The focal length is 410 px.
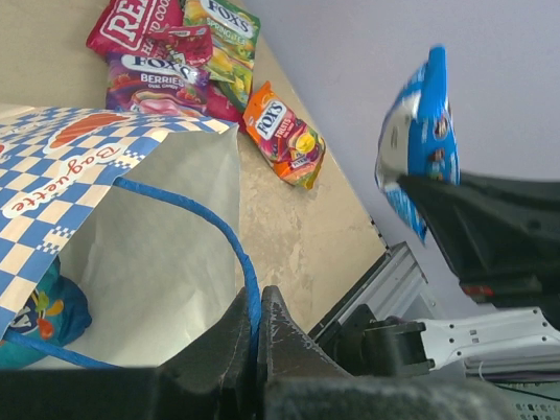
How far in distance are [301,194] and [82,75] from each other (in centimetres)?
36.9

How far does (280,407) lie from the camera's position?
3.2cm

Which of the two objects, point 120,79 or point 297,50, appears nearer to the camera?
point 120,79

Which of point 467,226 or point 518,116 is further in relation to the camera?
point 518,116

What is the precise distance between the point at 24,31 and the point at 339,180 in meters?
0.532

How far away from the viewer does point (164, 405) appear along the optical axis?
3.8 centimetres

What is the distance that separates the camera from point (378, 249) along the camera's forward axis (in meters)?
0.782

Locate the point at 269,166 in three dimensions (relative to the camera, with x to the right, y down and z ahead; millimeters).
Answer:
(-18, -71, 675)

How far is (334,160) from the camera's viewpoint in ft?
2.755

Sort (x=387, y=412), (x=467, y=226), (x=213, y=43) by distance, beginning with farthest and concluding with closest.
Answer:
(x=213, y=43)
(x=467, y=226)
(x=387, y=412)

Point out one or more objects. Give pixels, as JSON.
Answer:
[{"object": "bag", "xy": [158, 253]}]

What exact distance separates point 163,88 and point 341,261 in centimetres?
40.0

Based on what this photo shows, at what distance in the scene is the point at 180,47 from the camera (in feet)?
1.797

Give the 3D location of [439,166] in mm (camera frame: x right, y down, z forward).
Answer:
(90, -24, 229)

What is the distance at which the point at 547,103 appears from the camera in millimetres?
578

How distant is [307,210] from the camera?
69.6cm

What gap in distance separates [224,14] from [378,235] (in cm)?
48.4

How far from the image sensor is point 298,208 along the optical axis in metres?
0.685
